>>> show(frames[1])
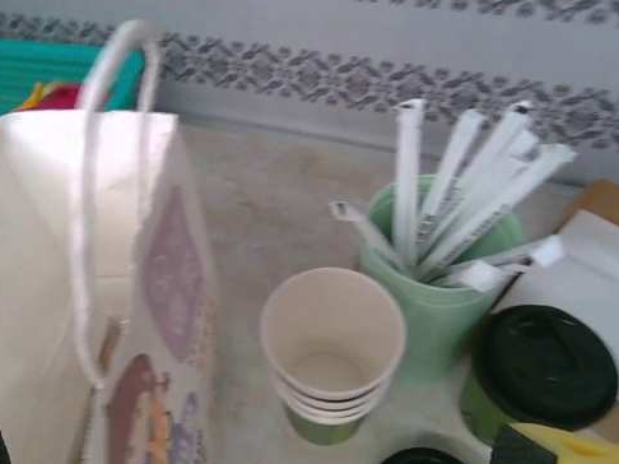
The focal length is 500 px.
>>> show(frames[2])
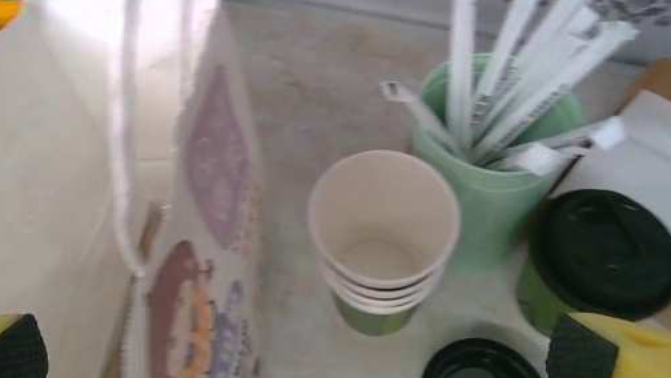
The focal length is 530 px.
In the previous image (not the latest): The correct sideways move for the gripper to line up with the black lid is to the right.
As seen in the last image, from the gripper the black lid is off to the right.
